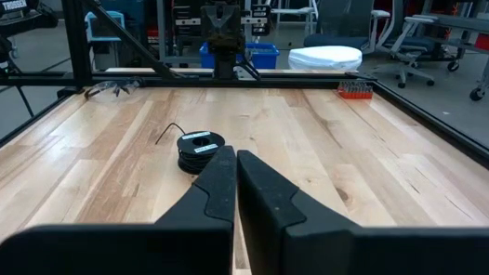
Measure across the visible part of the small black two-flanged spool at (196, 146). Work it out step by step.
Physical size ≈ 6.5 cm
Edges: (179, 167), (209, 132)
Size in the image = √((209 − 179)² + (167 − 132)²) = 46 px
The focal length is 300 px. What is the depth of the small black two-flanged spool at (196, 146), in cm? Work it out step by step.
Distance from the camera = focal length × physical size ÷ size in the image = 300 × 6.5 ÷ 46 = 42.4 cm
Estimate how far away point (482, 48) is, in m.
2.93
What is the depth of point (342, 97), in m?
0.69
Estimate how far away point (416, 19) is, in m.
3.08
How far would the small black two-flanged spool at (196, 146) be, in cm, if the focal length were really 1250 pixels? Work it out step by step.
Distance from the camera = focal length × physical size ÷ size in the image = 1250 × 6.5 ÷ 46 = 176.6 cm
